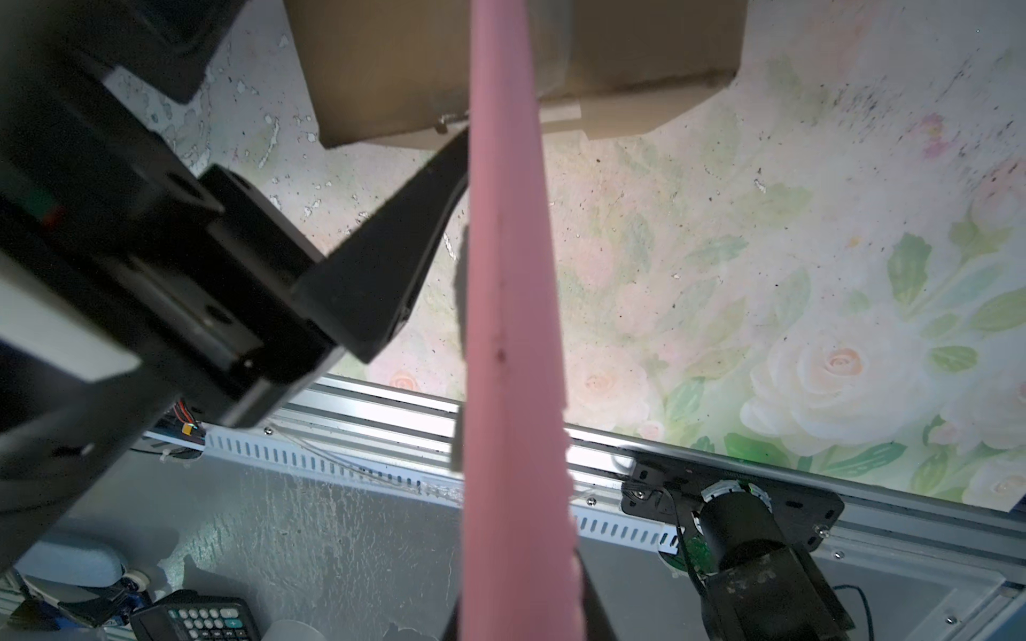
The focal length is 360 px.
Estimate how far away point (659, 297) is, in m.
0.296
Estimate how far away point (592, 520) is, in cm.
39.2
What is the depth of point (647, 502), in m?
0.367
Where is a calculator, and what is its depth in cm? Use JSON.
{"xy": [183, 617], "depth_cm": 51.6}
